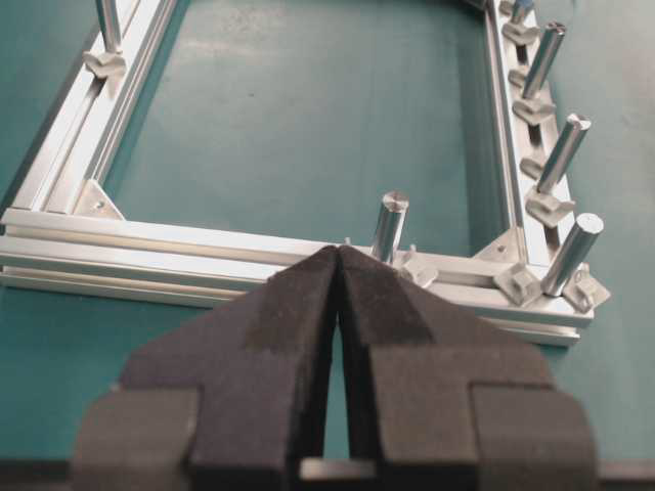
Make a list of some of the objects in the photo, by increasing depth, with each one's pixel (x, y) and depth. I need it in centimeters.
1. silver metal rod: [586, 228]; 29.9 cm
2. silver metal rod: [387, 237]; 31.9 cm
3. aluminum profile frame: [62, 233]; 33.9 cm
4. silver metal rod: [576, 127]; 34.2 cm
5. silver metal rod: [554, 34]; 38.8 cm
6. silver metal rod: [116, 34]; 42.0 cm

